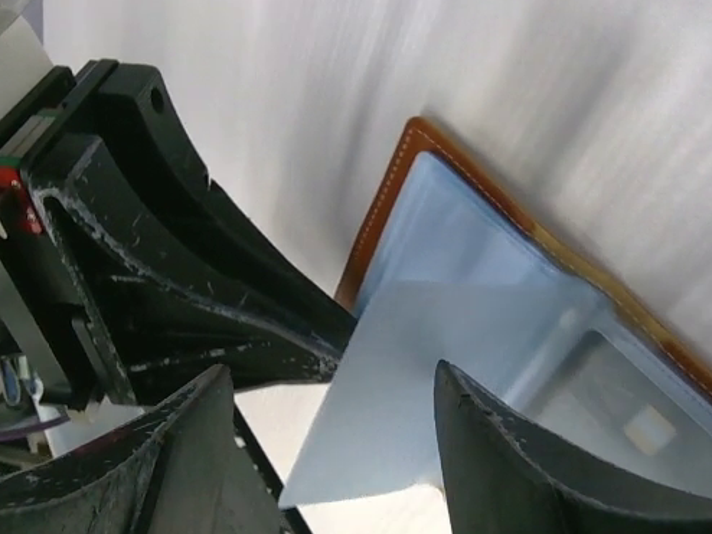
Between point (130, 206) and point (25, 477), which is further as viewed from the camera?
point (130, 206)

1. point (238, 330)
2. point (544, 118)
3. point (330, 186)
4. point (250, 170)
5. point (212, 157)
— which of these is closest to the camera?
point (544, 118)

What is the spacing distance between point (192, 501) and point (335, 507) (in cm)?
17.8

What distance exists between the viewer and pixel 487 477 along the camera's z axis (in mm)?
96

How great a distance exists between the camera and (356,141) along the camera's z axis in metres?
0.216

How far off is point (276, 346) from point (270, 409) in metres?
0.122

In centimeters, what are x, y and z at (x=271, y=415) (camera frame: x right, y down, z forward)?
(-4.6, 8.0, 30.1)

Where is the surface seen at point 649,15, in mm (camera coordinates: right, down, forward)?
(67, -57, 132)

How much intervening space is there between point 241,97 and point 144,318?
13.9 centimetres

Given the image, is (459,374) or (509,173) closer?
(459,374)

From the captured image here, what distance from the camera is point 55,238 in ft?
0.463

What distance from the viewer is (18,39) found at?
14.6 centimetres

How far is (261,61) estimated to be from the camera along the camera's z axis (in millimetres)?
259

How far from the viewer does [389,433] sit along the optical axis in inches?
6.55

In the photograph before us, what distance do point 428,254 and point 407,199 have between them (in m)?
0.020

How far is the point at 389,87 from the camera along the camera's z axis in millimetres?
199

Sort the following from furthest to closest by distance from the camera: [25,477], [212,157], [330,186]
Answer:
[212,157]
[330,186]
[25,477]

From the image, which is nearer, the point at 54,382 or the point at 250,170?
the point at 54,382

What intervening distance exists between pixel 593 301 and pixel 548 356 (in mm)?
20

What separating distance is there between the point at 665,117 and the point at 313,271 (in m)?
0.153

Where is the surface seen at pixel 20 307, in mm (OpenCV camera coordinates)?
(-93, 11, 154)

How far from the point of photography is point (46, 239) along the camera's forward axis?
0.145 metres

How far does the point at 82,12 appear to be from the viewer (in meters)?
0.446
